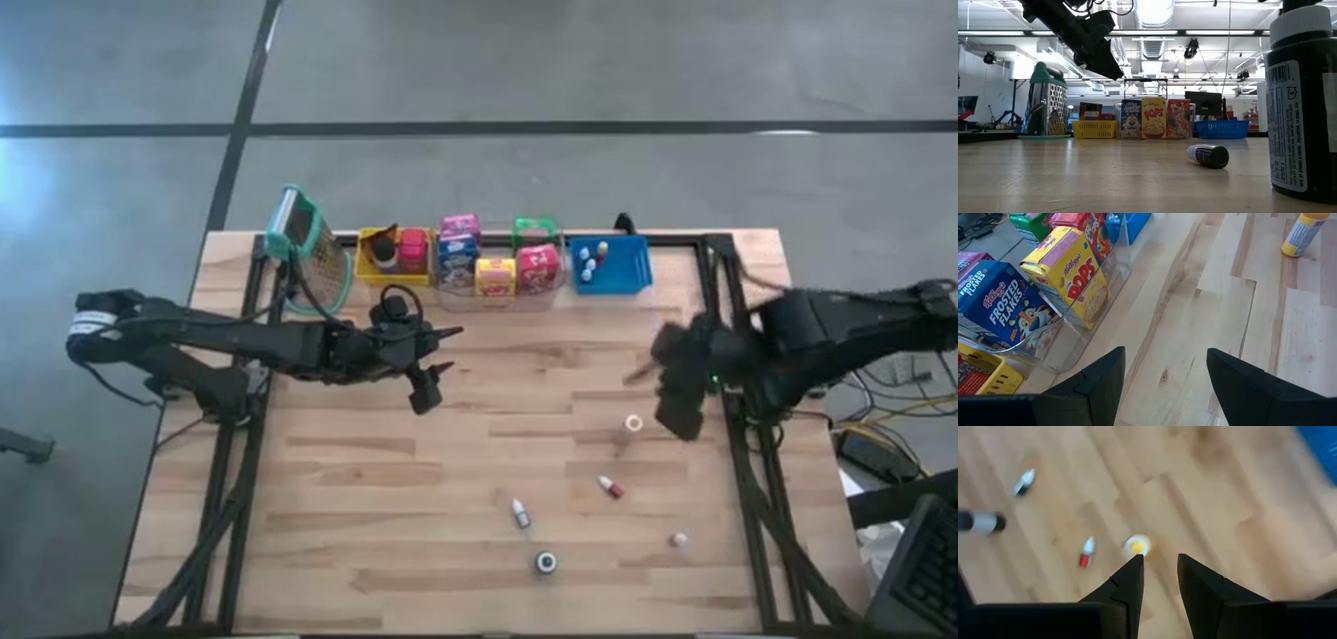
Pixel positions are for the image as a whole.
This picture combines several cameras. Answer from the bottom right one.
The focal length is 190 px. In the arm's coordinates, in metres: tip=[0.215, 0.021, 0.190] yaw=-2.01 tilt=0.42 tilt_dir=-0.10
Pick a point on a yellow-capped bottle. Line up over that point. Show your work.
Yellow-capped bottle: at (1136, 546)
Where the gripper would land: (1172, 547)
Gap right in the picture ≈ -0.056 m
Gap up in the picture ≈ 0.002 m
Picture right, in the arm's axes = (cos(yaw), sin(yaw)) = (cos(-2.01), sin(-2.01)) = (-0.425, -0.905)
Picture up, in the arm's axes = (-sin(yaw), cos(yaw)) = (0.905, -0.425)
Move = gap right * picture right + gap up * picture up = -0.056 * (-0.425, -0.905) + 0.002 * (0.905, -0.425) = (0.026, 0.050) m
New position = tip + move = (0.215, 0.021) + (0.026, 0.050) = (0.241, 0.071) m
Distance to move = sqrt(0.026^2 + 0.050^2) = 0.056 m
Already lined up (within 0.02 m)? 0.056 >= 0.02, so no
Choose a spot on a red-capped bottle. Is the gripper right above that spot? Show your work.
Red-capped bottle: at (1086, 551)
Where the gripper would land: (1172, 547)
Gap right in the picture ≈ -0.134 m
Gap up in the picture ≈ -0.006 m
Picture right, in the arm's axes = (cos(yaw), sin(yaw)) = (cos(-2.01), sin(-2.01)) = (-0.425, -0.905)
Picture up, in the arm's axes = (-sin(yaw), cos(yaw)) = (0.905, -0.425)
Move = gap right * picture right + gap up * picture up = -0.134 * (-0.425, -0.905) + (-0.006) * (0.905, -0.425) = (0.052, 0.124) m
New position = tip + move = (0.215, 0.021) + (0.052, 0.124) = (0.267, 0.145) m
Distance to move = sqrt(0.052^2 + 0.124^2) = 0.134 m
Lined up (within 0.02 m)? 0.134 >= 0.02, so no
